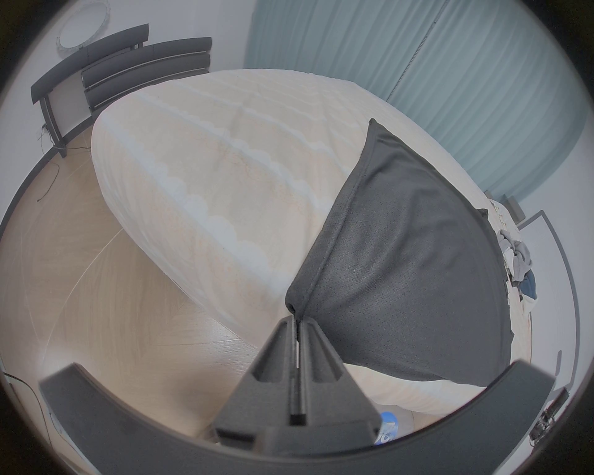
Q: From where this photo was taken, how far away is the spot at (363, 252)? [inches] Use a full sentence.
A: The camera sees the spot at (363, 252) at a depth of 4.7 inches.
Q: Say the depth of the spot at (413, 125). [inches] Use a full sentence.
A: The distance between the lens and the spot at (413, 125) is 25.0 inches.
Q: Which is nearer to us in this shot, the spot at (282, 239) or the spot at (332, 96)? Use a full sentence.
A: Depth-wise, of the spot at (282, 239) and the spot at (332, 96), the nearer is the spot at (282, 239).
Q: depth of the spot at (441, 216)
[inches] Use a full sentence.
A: From the lens, the spot at (441, 216) is about 7.3 inches away.
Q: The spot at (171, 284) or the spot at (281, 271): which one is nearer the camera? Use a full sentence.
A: In the comparison between the spot at (171, 284) and the spot at (281, 271), the closer to the camera is the spot at (281, 271).
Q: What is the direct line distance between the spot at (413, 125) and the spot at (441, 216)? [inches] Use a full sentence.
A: The estimated distance from the spot at (441, 216) to the spot at (413, 125) is 33.1 inches.
